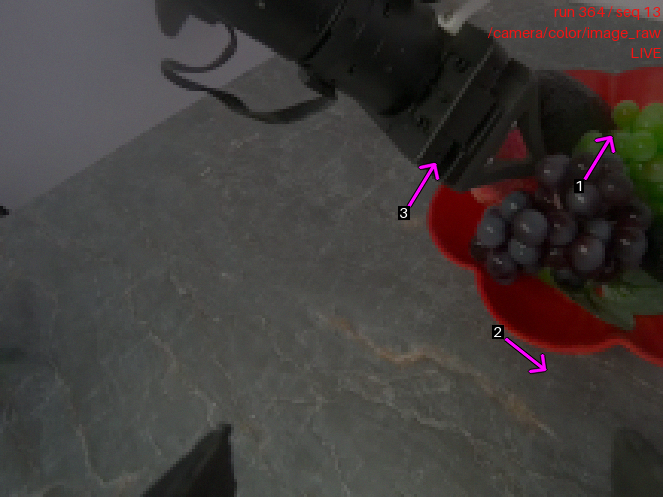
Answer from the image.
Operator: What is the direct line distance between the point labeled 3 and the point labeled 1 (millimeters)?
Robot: 172 millimetres
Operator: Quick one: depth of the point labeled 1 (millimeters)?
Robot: 268 millimetres
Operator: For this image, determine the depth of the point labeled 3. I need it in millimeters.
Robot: 189 millimetres
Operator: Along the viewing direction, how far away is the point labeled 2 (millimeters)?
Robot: 256 millimetres
